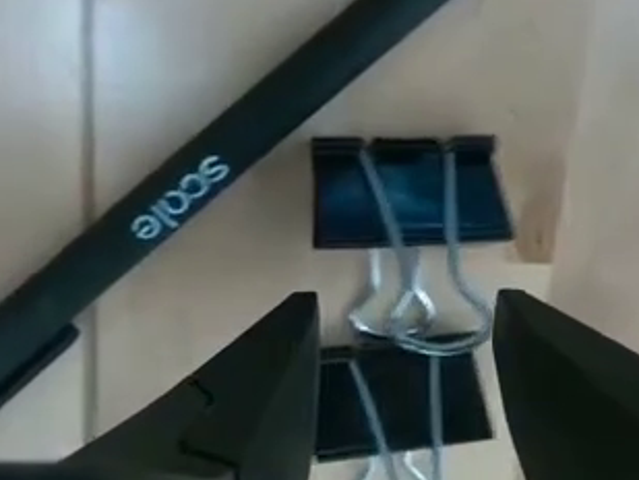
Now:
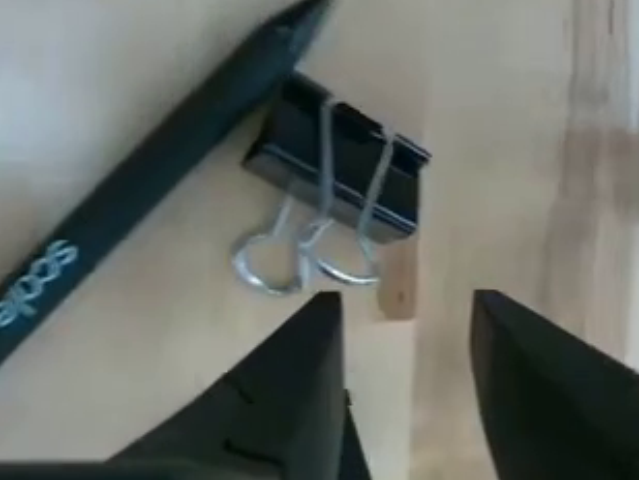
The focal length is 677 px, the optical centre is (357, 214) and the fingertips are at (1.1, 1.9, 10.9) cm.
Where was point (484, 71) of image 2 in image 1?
out of view
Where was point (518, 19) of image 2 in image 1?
out of view
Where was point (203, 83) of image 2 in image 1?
out of view
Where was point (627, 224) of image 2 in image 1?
out of view
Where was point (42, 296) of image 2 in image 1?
[187, 211]
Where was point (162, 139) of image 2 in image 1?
[316, 49]
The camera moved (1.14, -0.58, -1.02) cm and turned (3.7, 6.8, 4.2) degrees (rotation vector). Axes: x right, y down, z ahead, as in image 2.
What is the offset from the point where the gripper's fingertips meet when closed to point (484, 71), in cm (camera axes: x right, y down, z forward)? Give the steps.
In image 1: out of view, so can't triangulate
Depth by eye: about 13.7 cm
Right of the camera = (x - centre x) * depth / focal length = (484 - 357) * 13.7 / 677 = 2.6 cm
Down from the camera = (y - centre y) * depth / focal length = (71 - 214) * 13.7 / 677 = -2.9 cm
Offset = (right, down, depth) - fingertips = (2.6, -2.9, 13.7) - (1.1, 1.9, 10.9) = (1.5, -4.8, 2.8) cm
Would closing now pinch that exact spot? no
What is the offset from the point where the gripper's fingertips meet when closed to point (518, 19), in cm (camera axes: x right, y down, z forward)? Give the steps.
In image 1: out of view, so can't triangulate
Depth by eye: about 13.6 cm
Right of the camera = (x - centre x) * depth / focal length = (518 - 357) * 13.6 / 677 = 3.2 cm
Down from the camera = (y - centre y) * depth / focal length = (19 - 214) * 13.6 / 677 = -3.9 cm
Offset = (right, down, depth) - fingertips = (3.2, -3.9, 13.6) - (1.1, 1.9, 10.9) = (2.1, -5.8, 2.7) cm
Would closing now pinch that exact spot? no
